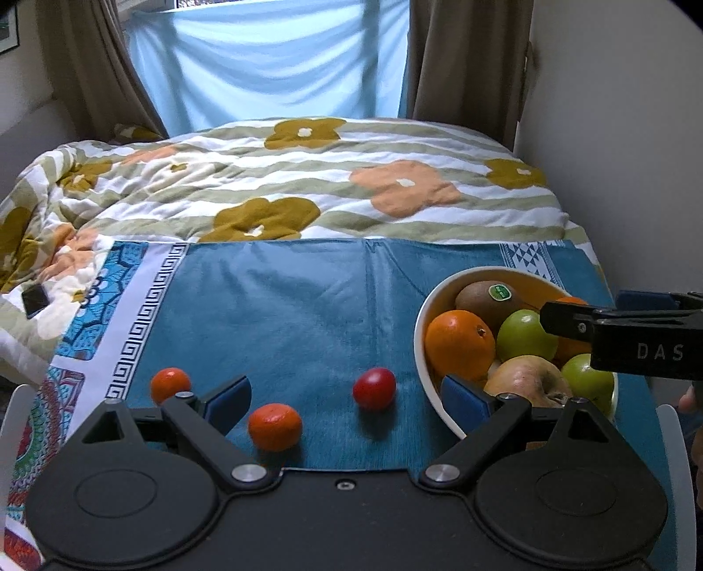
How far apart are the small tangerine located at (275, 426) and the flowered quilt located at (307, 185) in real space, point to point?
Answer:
Approx. 68.9 centimeters.
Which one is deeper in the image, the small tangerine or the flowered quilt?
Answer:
The flowered quilt.
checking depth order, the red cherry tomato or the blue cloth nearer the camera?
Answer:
The red cherry tomato.
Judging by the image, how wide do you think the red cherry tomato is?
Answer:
Approx. 3.3 centimeters.
